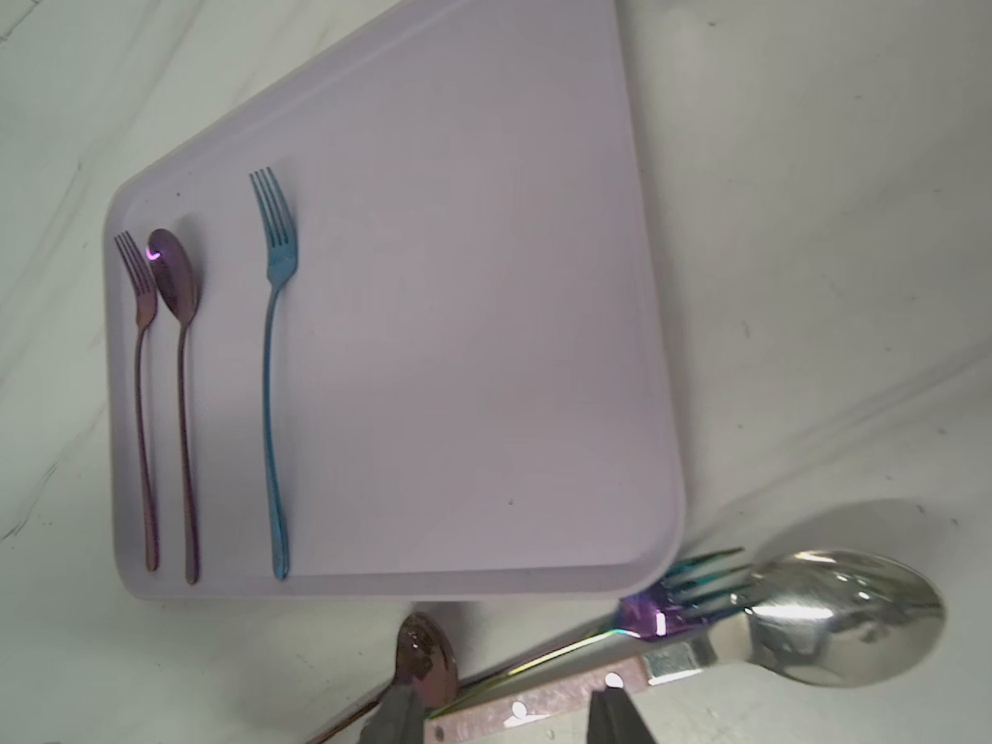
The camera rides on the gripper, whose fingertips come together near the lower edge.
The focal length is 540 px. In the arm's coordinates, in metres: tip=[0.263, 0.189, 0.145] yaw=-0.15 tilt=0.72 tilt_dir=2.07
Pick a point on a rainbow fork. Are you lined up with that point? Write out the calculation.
Rainbow fork: pixel (646, 614)
Where the gripper would land if it went straight down: (668, 580)
Gap right in the image ≈ -0.008 m
Gap up in the image ≈ -0.012 m
Image right, in the arm's axes = (cos(yaw), sin(yaw)) = (cos(-0.15), sin(-0.15)) = (0.989, -0.149)
Image up, in the arm's axes = (-sin(yaw), cos(yaw)) = (0.149, 0.989)
Move = gap right × image right + gap up × image up = -0.008 × (0.989, -0.149) + (-0.012) × (0.149, 0.989) = (-0.010, -0.011) m
Goal = tip + move = (0.263, 0.189) + (-0.010, -0.011) = (0.253, 0.178) m
Distance to move = √((-0.010)² + (-0.011)²) = 0.015 m
Lined up (within 0.02 m)? 0.015 < 0.02, so yes
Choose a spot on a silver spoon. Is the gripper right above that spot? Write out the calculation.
Silver spoon: pixel (838, 616)
Where the gripper would land if it went straight down: (668, 580)
Gap right in the image ≈ 0.055 m
Gap up in the image ≈ -0.001 m
Image right, in the arm's axes = (cos(yaw), sin(yaw)) = (cos(-0.15), sin(-0.15)) = (0.989, -0.149)
Image up, in the arm's axes = (-sin(yaw), cos(yaw)) = (0.149, 0.989)
Move = gap right × image right + gap up × image up = 0.055 × (0.989, -0.149) + (-0.001) × (0.149, 0.989) = (0.054, -0.009) m
Goal = tip + move = (0.263, 0.189) + (0.054, -0.009) = (0.317, 0.180) m
Distance to move = √(0.054² + (-0.009)²) = 0.055 m
Lined up (within 0.02 m)? 0.055 ≥ 0.02, so no
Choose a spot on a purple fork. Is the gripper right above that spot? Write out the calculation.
Purple fork: pixel (134, 261)
Where the gripper would land if it went straight down: (668, 580)
Gap right in the image ≈ -0.371 m
Gap up in the image ≈ 0.173 m
Image right, in the arm's axes = (cos(yaw), sin(yaw)) = (cos(-0.15), sin(-0.15)) = (0.989, -0.149)
Image up, in the arm's axes = (-sin(yaw), cos(yaw)) = (0.149, 0.989)
Move = gap right × image right + gap up × image up = -0.371 × (0.989, -0.149) + 0.173 × (0.149, 0.989) = (-0.341, 0.226) m
Goal = tip + move = (0.263, 0.189) + (-0.341, 0.226) = (-0.078, 0.415) m
Distance to move = √((-0.341)² + 0.226²) = 0.409 m
Lined up (within 0.02 m)? 0.409 ≥ 0.02, so no
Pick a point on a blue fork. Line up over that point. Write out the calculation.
Blue fork: pixel (280, 261)
Where the gripper would land if it went straight down: (668, 580)
Gap right in the image ≈ -0.219 m
Gap up in the image ≈ 0.150 m
Image right, in the arm's axes = (cos(yaw), sin(yaw)) = (cos(-0.15), sin(-0.15)) = (0.989, -0.149)
Image up, in the arm's axes = (-sin(yaw), cos(yaw)) = (0.149, 0.989)
Move = gap right × image right + gap up × image up = -0.219 × (0.989, -0.149) + 0.150 × (0.149, 0.989) = (-0.194, 0.181) m
Goal = tip + move = (0.263, 0.189) + (-0.194, 0.181) = (0.069, 0.370) m
Distance to move = √((-0.194)² + 0.181²) = 0.265 m
Lined up already (within 0.02 m)? 0.265 ≥ 0.02, so no
